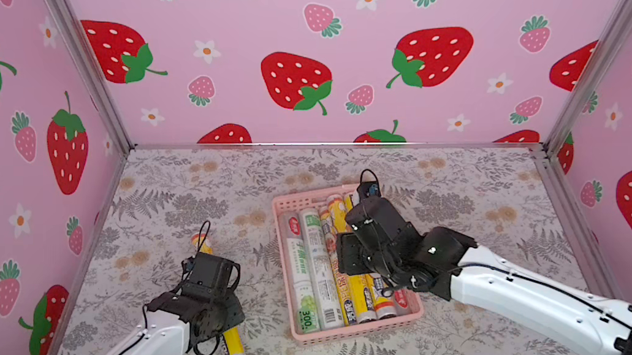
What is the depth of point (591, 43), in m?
1.042
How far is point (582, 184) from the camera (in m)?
1.141
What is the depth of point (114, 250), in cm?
103.1
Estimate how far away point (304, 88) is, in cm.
113.5
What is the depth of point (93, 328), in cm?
91.3
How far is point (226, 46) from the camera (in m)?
1.051
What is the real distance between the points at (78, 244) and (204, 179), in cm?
32.9
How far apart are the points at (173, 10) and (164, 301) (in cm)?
63.8
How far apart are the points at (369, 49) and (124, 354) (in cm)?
82.2
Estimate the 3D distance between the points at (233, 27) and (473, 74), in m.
0.588
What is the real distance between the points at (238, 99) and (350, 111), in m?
0.295
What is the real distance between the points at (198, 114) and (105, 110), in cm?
22.9
